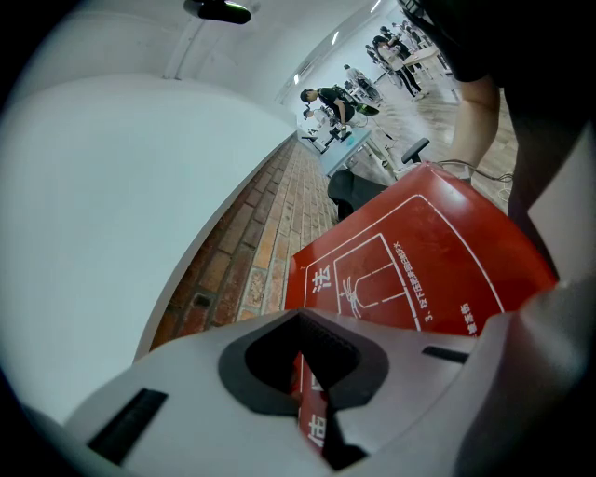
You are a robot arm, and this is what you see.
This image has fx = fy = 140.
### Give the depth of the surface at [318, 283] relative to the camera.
13.4 cm

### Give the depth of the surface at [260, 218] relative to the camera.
53.8 cm

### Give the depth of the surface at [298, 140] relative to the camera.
236.2 cm

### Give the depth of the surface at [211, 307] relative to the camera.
27.3 cm

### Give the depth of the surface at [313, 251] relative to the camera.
15.6 cm

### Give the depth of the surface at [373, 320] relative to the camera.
8.6 cm

